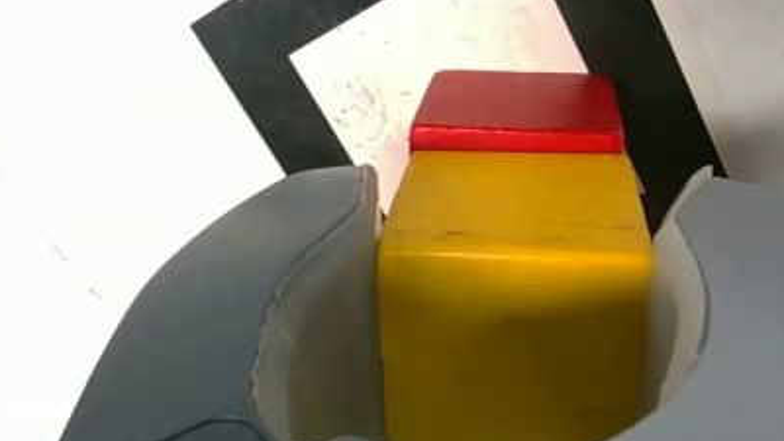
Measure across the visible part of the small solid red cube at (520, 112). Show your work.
Real span ≈ 3.9 cm
Opposite edges: (418, 111), (618, 113)
Apparent span = √((618 - 418)² + (113 - 111)²) = 200 px
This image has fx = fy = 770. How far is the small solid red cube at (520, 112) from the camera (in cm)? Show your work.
Depth = focal length × real span / apparent span = 770 × 3.9 / 200 = 15.0 cm
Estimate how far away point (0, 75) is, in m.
0.205
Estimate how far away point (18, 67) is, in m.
0.203
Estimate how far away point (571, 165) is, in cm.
13.5
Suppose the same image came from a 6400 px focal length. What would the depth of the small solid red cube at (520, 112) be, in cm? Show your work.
Depth = focal length × real span / apparent span = 6400 × 3.9 / 200 = 124.8 cm
